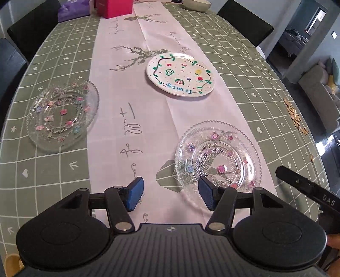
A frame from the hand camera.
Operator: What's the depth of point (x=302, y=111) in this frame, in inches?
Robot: 63 inches
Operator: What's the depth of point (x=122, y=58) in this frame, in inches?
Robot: 12 inches
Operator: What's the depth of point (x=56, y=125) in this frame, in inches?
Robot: 8 inches
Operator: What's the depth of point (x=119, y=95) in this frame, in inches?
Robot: 10 inches
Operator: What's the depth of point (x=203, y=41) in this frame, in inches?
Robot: 16 inches
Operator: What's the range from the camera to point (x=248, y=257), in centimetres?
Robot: 4 centimetres
